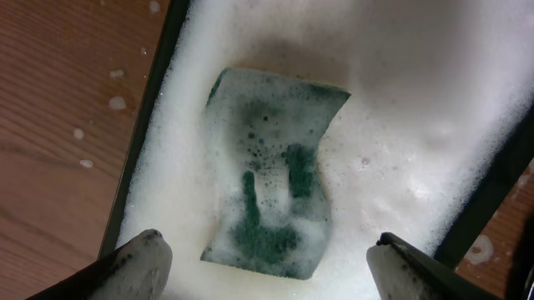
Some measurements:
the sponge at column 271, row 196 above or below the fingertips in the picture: above
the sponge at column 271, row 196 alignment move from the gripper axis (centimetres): right by 0.2, then down by 2.5
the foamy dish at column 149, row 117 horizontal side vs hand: left
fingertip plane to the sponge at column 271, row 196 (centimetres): 6.5
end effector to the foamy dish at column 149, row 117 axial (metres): 0.101
